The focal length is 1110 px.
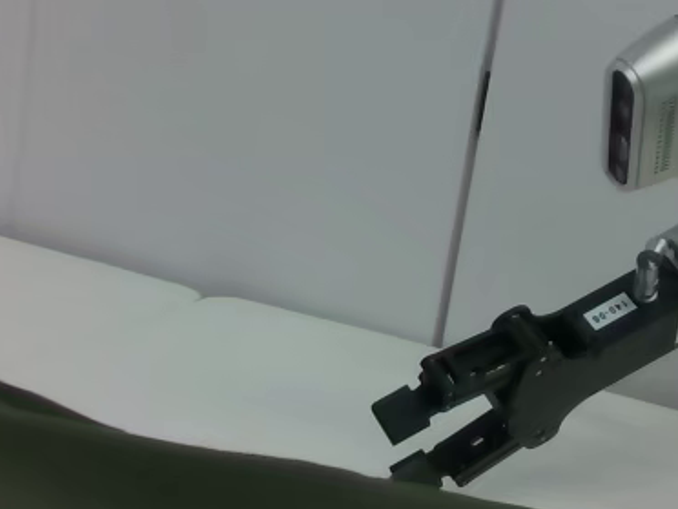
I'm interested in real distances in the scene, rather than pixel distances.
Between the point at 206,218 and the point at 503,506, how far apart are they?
0.496m

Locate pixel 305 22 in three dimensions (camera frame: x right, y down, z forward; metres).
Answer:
(-0.025, -0.174, 0.831)

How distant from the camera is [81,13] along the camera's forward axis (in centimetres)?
89.6

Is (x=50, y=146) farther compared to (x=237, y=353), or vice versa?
(x=50, y=146)

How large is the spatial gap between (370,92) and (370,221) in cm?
9.7

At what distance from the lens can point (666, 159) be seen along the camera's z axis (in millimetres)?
570

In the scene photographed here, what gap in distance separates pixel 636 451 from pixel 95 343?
13.25 inches

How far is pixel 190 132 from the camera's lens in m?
0.878

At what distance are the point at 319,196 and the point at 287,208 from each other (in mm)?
29

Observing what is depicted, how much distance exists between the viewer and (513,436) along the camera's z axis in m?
0.533

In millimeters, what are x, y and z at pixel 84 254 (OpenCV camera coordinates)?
(-213, 0, 927)

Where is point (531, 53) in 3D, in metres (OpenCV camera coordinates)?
(0.134, -0.140, 0.777)

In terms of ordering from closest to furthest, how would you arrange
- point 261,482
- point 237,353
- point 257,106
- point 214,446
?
point 261,482
point 214,446
point 237,353
point 257,106

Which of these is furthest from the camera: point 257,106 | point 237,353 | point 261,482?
point 257,106

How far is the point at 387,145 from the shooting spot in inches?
32.43

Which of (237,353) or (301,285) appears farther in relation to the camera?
(301,285)

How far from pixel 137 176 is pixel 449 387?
47.7 cm

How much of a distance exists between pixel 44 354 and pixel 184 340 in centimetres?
10.3

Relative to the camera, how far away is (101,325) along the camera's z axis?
0.741 m

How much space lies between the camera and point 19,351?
0.660 m

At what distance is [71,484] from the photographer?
48.2cm

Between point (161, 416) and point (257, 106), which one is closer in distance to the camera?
point (161, 416)

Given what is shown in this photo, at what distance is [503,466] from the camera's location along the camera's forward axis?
60.4cm
